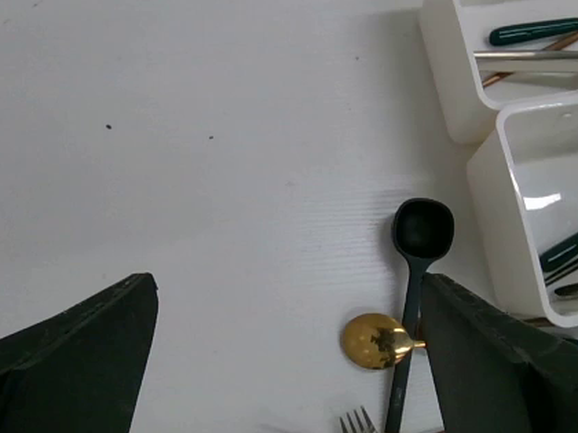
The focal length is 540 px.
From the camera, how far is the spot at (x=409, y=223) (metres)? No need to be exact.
about 0.40 m

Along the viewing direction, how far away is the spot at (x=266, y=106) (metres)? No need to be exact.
about 0.44 m

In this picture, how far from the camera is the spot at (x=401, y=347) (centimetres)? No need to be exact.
about 38 cm

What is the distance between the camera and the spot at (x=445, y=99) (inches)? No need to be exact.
about 17 in

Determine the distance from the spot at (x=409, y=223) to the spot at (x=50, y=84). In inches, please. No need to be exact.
about 12 in

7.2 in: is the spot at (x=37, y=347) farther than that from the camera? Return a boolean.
false

